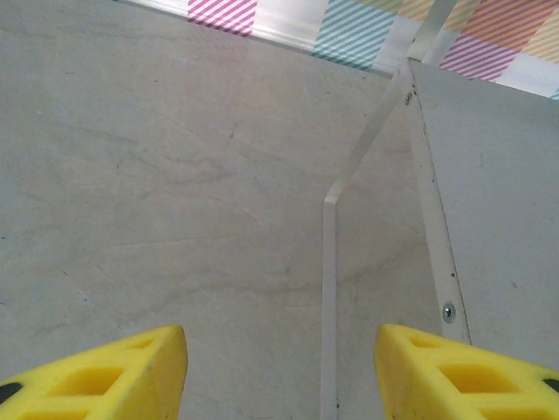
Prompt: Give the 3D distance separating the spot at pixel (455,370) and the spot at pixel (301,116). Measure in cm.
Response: 38.1 centimeters

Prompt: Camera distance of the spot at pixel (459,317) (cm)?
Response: Maybe 13.3 centimeters.

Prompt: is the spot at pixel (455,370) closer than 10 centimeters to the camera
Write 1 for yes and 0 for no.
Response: 1

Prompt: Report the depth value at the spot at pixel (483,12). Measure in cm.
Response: About 44.3 centimeters.

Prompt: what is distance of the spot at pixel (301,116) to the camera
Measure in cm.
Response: Looks like 42.3 centimeters.

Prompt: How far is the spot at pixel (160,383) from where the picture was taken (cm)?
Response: The spot at pixel (160,383) sits about 7.5 centimeters away.

